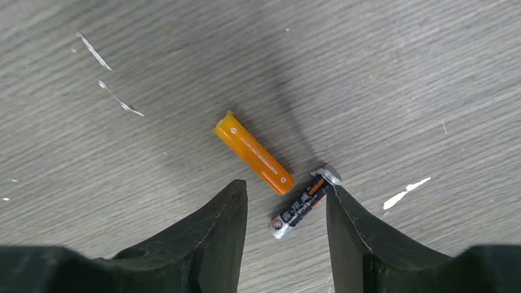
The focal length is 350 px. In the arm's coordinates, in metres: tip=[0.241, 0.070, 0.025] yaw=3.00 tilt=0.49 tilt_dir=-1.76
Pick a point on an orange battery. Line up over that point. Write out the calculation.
Orange battery: at (253, 153)
Going straight down, the gripper lands at: (285, 184)
Error right in the picture ≈ -0.013 m
Error up in the picture ≈ 0.015 m
Picture right, in the arm's axes = (cos(yaw), sin(yaw)) = (cos(3.00), sin(3.00)) = (-0.990, 0.141)
Picture up, in the arm's axes = (-sin(yaw), cos(yaw)) = (-0.141, -0.990)
Move = error right × picture right + error up × picture up = -0.013 × (-0.990, 0.141) + 0.015 × (-0.141, -0.990) = (0.011, -0.017) m
Goal = tip + move = (0.241, 0.070) + (0.011, -0.017) = (0.252, 0.053) m
Distance to move = √(0.011² + (-0.017)²) = 0.02025 m
Lined up before moving (within 0.02 m)? 0.02025 ≥ 0.02, so no
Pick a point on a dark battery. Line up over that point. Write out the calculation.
Dark battery: at (300, 203)
Going straight down, the gripper lands at: (285, 184)
Error right in the picture ≈ 0.007 m
Error up in the picture ≈ -0.012 m
Picture right, in the arm's axes = (cos(yaw), sin(yaw)) = (cos(3.00), sin(3.00)) = (-0.990, 0.141)
Picture up, in the arm's axes = (-sin(yaw), cos(yaw)) = (-0.141, -0.990)
Move = error right × picture right + error up × picture up = 0.007 × (-0.990, 0.141) + (-0.012) × (-0.141, -0.990) = (-0.005, 0.013) m
Goal = tip + move = (0.241, 0.070) + (-0.005, 0.013) = (0.236, 0.083) m
Distance to move = √((-0.005)² + 0.013²) = 0.014 m
Lined up before moving (within 0.02 m)? 0.014 < 0.02, so yes
